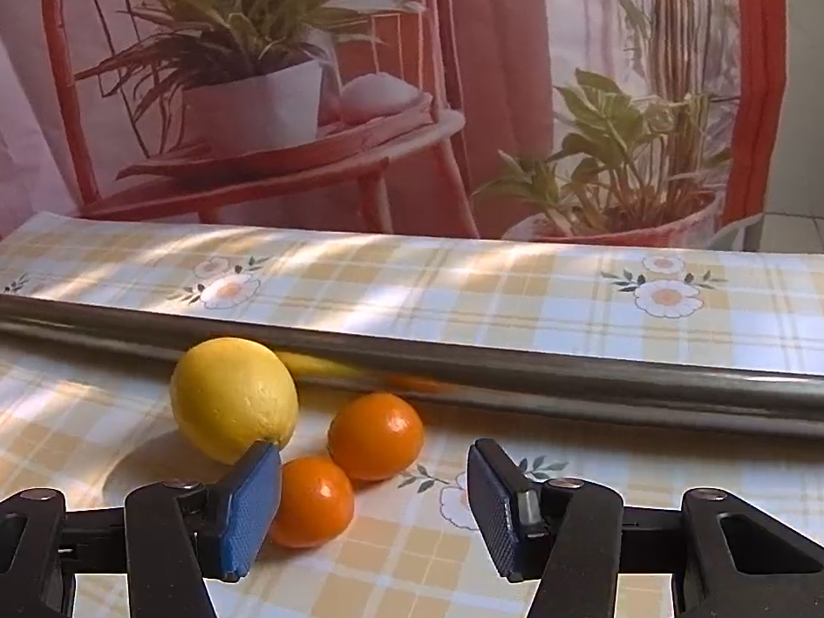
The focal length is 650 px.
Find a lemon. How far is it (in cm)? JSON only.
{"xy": [234, 409], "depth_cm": 26.6}
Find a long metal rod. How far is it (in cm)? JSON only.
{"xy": [578, 381], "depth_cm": 26.5}
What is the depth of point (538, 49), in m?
0.683
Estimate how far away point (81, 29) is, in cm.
55.6
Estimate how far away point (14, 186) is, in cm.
62.2
